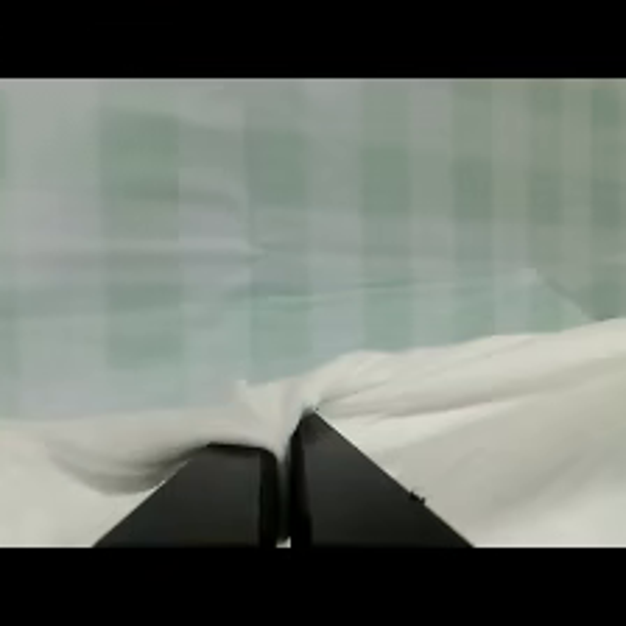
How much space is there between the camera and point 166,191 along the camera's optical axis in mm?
329

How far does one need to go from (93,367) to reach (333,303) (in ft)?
0.465

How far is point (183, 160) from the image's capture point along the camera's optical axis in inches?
13.11

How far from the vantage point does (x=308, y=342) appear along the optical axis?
0.377 m

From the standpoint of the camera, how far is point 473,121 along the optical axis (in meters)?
0.444

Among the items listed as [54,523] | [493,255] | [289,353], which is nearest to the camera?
[54,523]

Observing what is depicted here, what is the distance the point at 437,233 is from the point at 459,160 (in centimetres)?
5.2

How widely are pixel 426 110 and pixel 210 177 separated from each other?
0.160 m

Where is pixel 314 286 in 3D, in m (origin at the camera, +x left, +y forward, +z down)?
(-0.013, 0.378, -0.021)

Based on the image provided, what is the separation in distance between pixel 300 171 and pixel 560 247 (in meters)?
0.234

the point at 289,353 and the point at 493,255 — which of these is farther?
the point at 493,255

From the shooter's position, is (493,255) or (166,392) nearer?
(166,392)

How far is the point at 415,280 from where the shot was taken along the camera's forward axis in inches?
16.51

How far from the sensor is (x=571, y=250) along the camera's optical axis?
0.505 metres

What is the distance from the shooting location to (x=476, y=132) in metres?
0.445

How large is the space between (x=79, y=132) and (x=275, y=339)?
14.3cm

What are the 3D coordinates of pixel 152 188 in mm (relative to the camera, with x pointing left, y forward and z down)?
(67, 325, -66)

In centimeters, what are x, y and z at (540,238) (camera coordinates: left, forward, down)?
(-18.0, 48.4, -6.2)

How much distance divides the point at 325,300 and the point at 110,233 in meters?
0.128

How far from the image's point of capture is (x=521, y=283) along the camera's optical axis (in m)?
0.475

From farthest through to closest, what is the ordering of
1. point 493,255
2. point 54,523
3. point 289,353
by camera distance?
1. point 493,255
2. point 289,353
3. point 54,523

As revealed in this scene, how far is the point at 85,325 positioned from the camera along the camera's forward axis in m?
0.309

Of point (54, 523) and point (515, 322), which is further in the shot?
point (515, 322)
